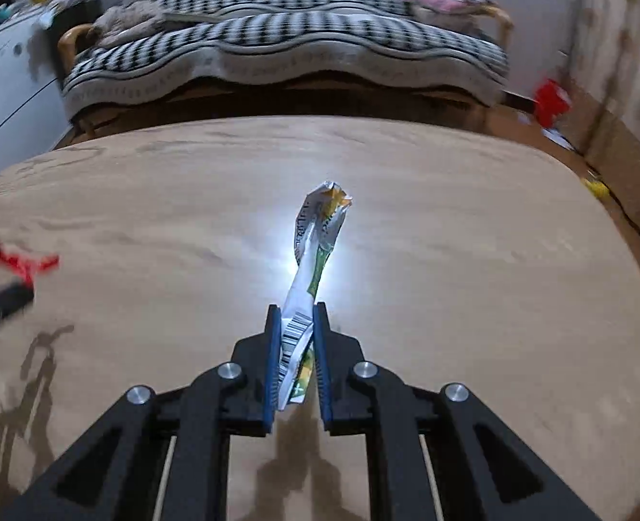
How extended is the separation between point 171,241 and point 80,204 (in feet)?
0.501

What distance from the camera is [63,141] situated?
3.537 feet

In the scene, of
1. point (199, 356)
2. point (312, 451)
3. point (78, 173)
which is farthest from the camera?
point (78, 173)

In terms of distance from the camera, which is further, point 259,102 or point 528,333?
point 259,102

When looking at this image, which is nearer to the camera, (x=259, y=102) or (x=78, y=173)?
(x=78, y=173)

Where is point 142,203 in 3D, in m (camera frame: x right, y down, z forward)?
(-0.173, -0.054, 0.247)

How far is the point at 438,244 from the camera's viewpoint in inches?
9.10

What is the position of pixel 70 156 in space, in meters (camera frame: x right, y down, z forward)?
(-0.376, -0.153, 0.307)

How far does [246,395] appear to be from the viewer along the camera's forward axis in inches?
2.90

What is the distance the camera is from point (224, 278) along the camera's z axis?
20.5 centimetres

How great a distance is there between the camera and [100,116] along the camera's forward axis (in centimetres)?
74.6

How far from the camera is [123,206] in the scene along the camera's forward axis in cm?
24.4

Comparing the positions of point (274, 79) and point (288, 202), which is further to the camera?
point (274, 79)

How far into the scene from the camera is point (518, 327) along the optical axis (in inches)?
7.37

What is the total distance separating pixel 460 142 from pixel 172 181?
350mm

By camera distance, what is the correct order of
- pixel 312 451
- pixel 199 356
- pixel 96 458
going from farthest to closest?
pixel 199 356 → pixel 312 451 → pixel 96 458

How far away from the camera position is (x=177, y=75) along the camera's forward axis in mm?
696

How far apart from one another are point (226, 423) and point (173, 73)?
0.968m

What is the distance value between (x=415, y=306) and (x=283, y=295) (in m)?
0.092

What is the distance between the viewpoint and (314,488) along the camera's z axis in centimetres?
12.8

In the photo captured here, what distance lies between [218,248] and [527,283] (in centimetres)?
26.3

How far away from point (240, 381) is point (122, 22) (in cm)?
150.3

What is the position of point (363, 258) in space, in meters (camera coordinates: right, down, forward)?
(0.033, -0.002, 0.220)
